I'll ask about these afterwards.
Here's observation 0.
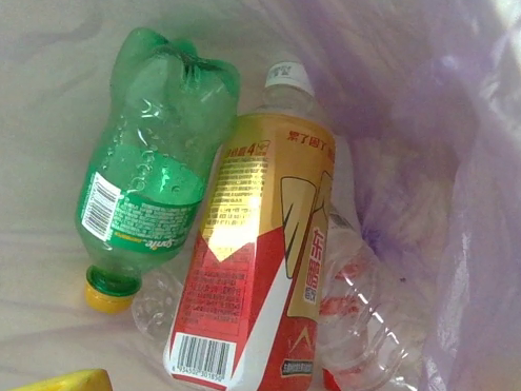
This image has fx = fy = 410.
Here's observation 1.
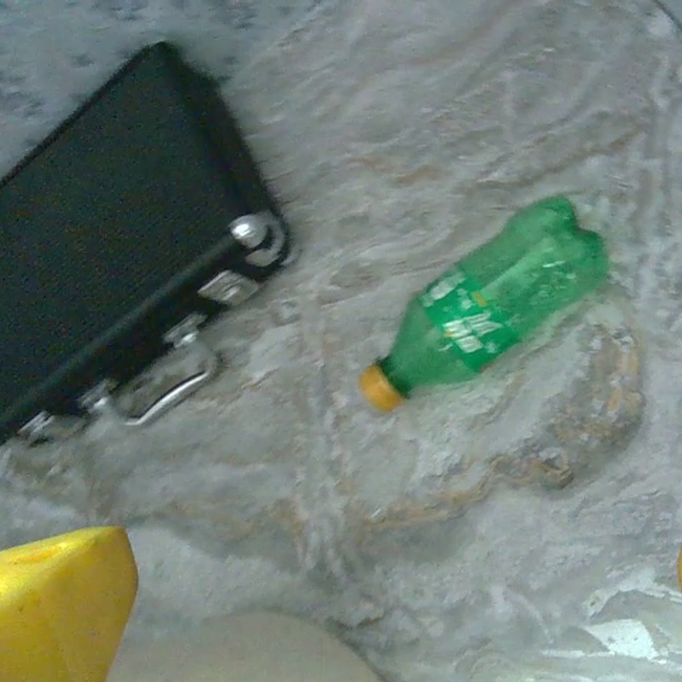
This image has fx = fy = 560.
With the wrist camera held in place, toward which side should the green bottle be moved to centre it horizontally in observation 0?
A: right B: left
A
